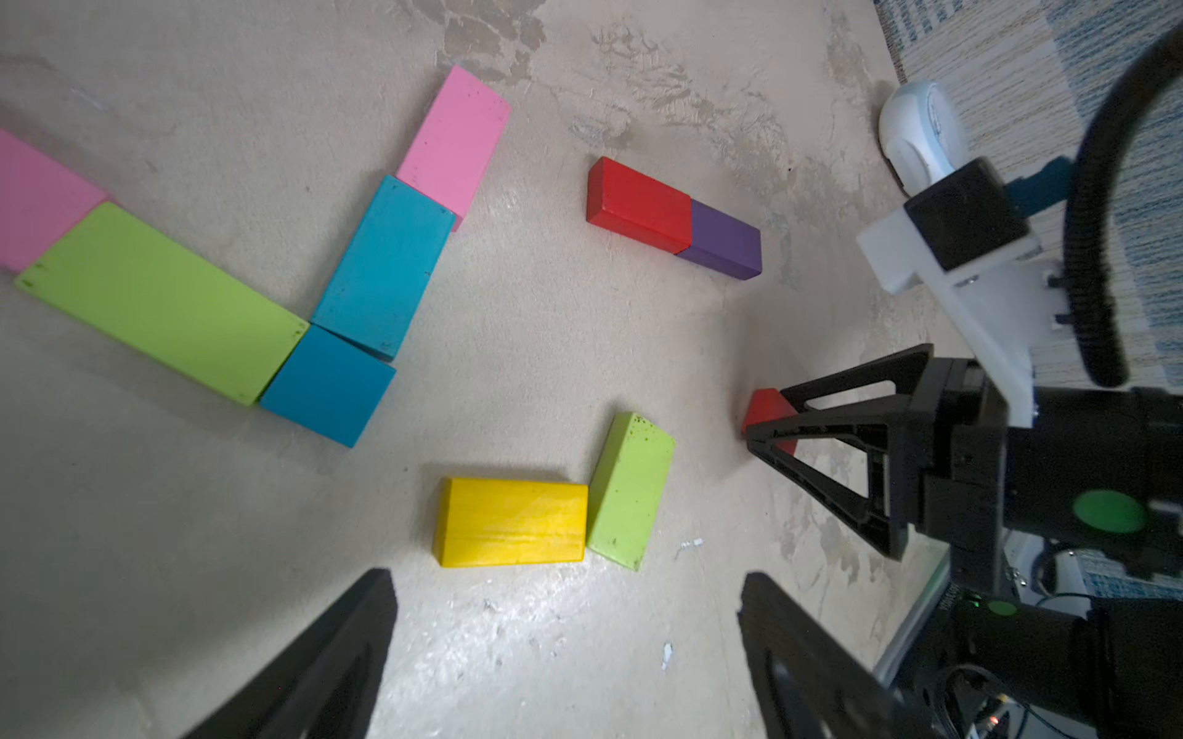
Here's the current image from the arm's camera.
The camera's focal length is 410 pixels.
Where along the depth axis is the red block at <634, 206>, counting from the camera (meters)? About 0.211 m
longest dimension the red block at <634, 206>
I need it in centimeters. About 6.1 cm
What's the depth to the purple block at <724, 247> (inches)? About 9.5 in
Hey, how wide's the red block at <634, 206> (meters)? About 0.032 m
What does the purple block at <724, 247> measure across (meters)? About 0.032 m
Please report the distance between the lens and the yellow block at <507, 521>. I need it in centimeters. About 15.6 cm
